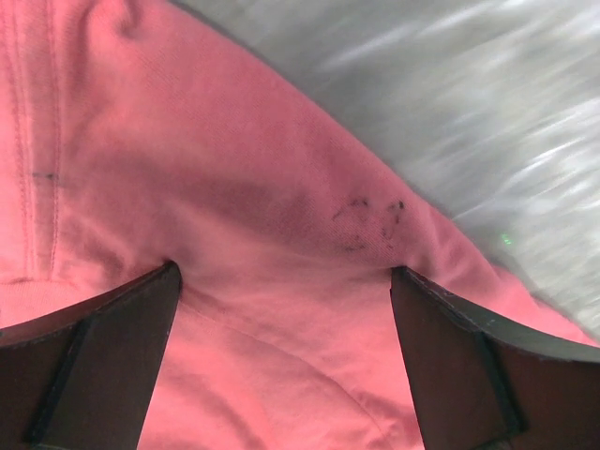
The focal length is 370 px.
(1) Estimate the real-world distance between the point at (397, 216) and the point at (356, 412). A rough figure will do.
Solution: approx. 6 inches
(2) camera to the point at (356, 412) distance pls
A rough figure will do.
Solution: approx. 9 inches
(3) Depth reading at the point at (259, 51)? A rough figure will do.
Solution: approx. 4 inches
